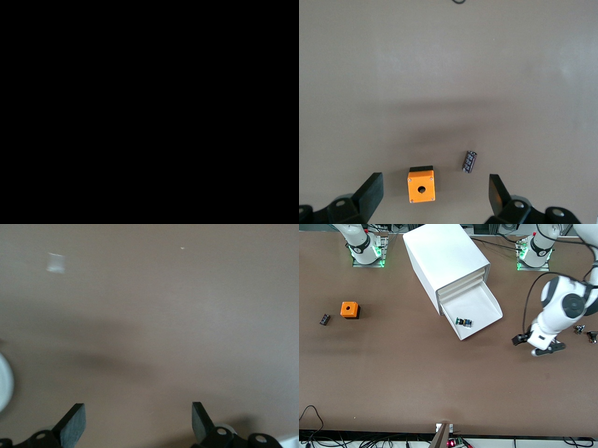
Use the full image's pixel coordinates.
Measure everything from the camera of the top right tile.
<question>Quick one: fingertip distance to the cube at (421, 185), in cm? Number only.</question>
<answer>37.2</answer>
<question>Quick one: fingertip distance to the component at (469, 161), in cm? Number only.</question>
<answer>39.7</answer>
